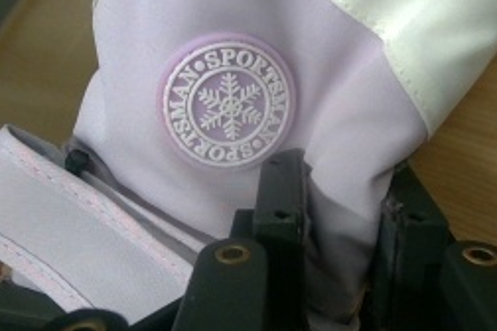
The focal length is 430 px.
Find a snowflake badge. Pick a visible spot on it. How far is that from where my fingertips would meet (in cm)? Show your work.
Where the fingertips would meet: at (323, 194), depth ~ 11.2 cm
Snowflake badge: at (227, 89), depth ~ 8.5 cm
Ahead = object depth - fingertip depth = 8.5 - 11.2 = -2.7 cm
Right of the fingertips ~ -2.1 cm
Down from the fingertips ~ -2.2 cm
Straight-line distance = sqrt(ahead**2 + right**2 + down**2) = sqrt((-2.7)**2 + (-2.1)**2 + (-2.2)**2) = 4.1 cm
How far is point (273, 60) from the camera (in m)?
0.082
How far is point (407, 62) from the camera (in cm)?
7.4
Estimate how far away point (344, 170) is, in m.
0.080
